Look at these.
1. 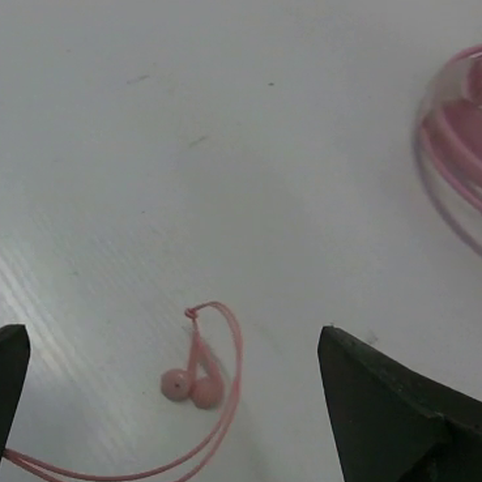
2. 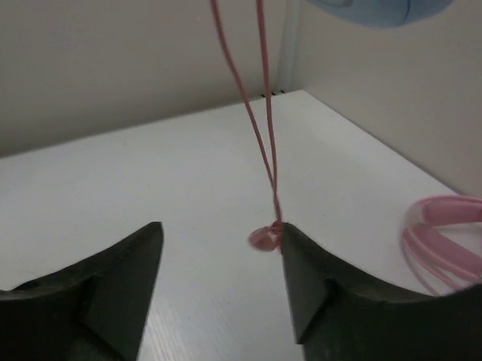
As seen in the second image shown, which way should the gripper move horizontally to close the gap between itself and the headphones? right
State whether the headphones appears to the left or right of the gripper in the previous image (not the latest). right
